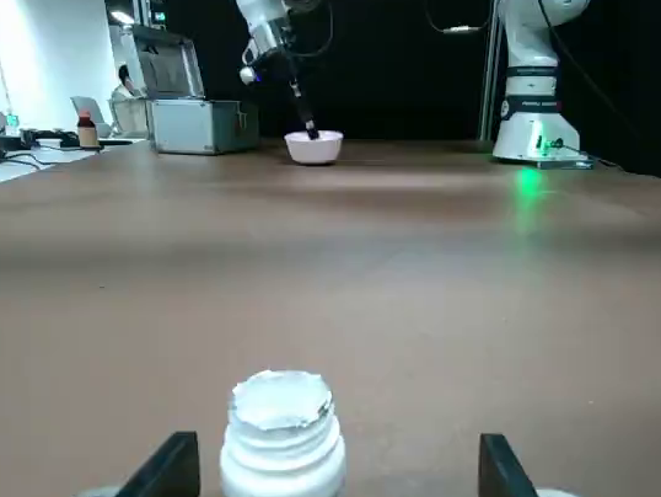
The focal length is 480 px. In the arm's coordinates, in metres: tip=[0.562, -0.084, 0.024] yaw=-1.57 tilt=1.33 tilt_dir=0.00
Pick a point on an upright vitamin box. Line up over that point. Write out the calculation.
Upright vitamin box: at (281, 469)
Going straight down, the gripper lands at: (343, 495)
Gap right in the picture: about -0.012 m
Gap up in the picture: about -0.035 m (measured in the arm's xy plane; from this camera angle, the point appears above the landing spot)
Picture right, in the arm's axes = (cos(yaw), sin(yaw)) = (cos(-1.57), sin(-1.57)) = (0.001, -1.000)
Picture up, in the arm's axes = (-sin(yaw), cos(yaw)) = (1.000, 0.001)
Move = gap right * picture right + gap up * picture up = -0.012 * (0.001, -1.000) + (-0.035) * (1.000, 0.001) = (-0.035, 0.012) m
New position = tip + move = (0.562, -0.084) + (-0.035, 0.012) = (0.527, -0.072) m
Distance to move = sqrt((-0.035)^2 + 0.012^2) = 0.037 m
Lined up before the move (within 0.02 m)? 0.037 >= 0.02, so no
